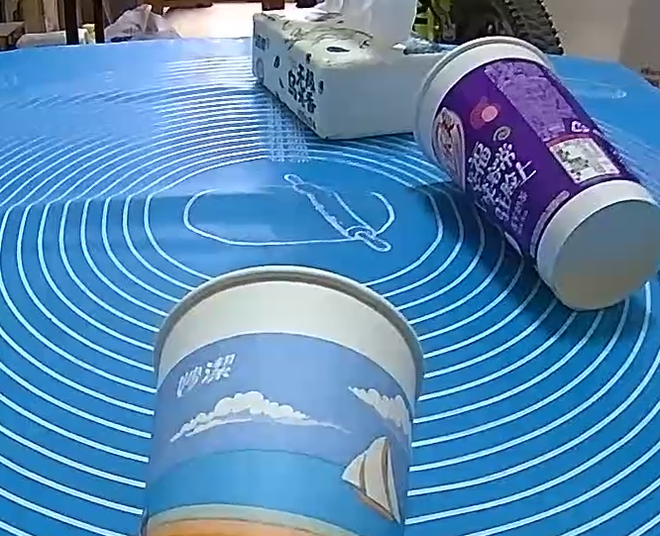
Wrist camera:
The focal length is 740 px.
Check whether the distance from the camera to the tissue box near (329,67) exceeds 0.2 meters. True or false?

true

From the camera, how far is the purple cup near (542,171), in m? Digits only.

0.287

Depth of the spot at (497,324) from the viewer, in m? Digits only.

0.285

Estimate the real-world distance between the spot at (56,225) and the tissue box near (329,67). (Unit: m) Digits only.

0.173

Measure the spot at (353,371) to the purple cup near (542,171), straight line. (Unit: m) Digits only.

0.166

